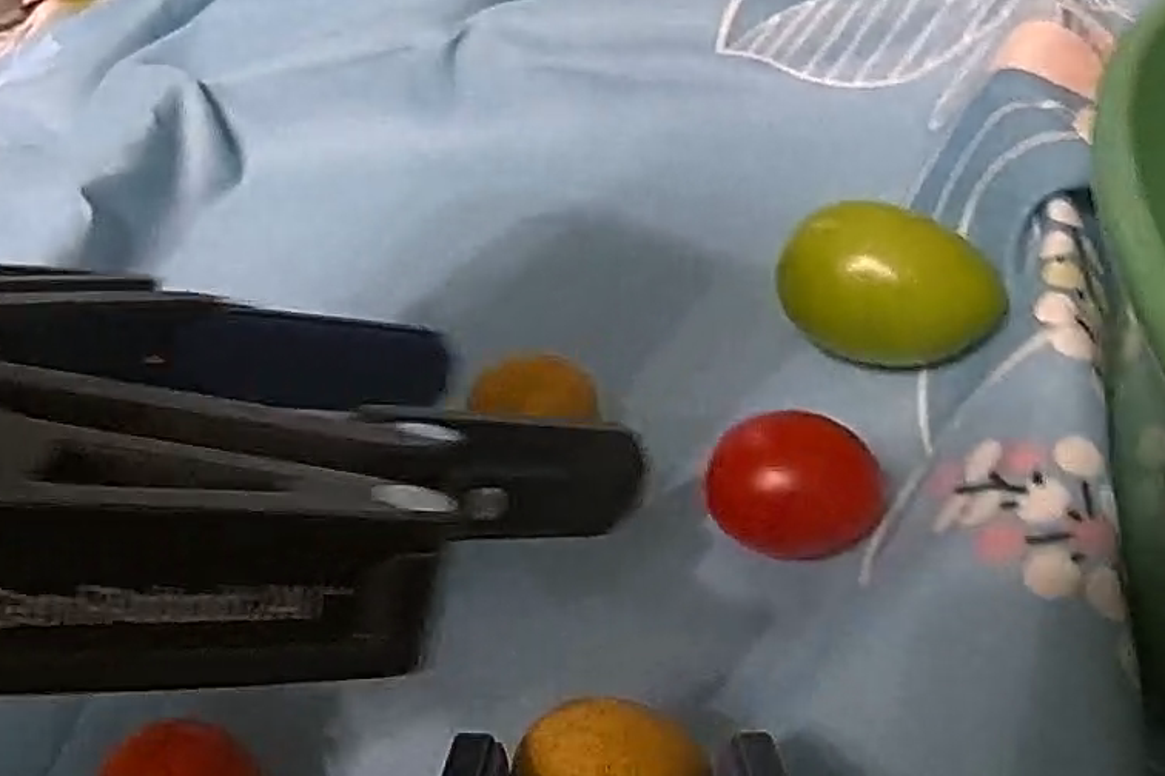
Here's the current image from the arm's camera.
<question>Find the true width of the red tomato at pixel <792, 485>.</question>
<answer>roughly 31mm</answer>
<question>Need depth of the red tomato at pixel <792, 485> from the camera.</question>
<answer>roughly 156mm</answer>
